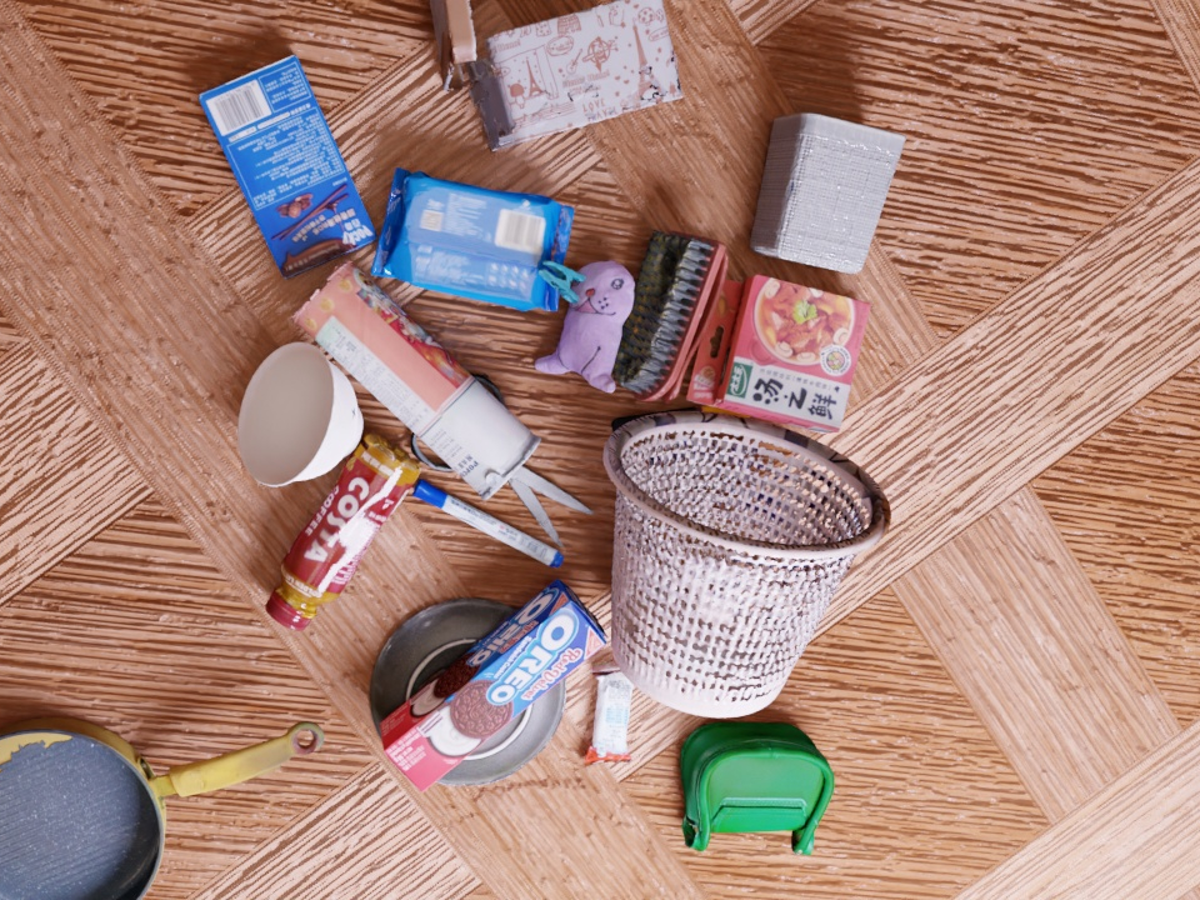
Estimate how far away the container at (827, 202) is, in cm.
95.1
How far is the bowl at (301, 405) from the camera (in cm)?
93.8
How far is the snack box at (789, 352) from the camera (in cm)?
97.3
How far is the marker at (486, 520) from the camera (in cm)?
100.2
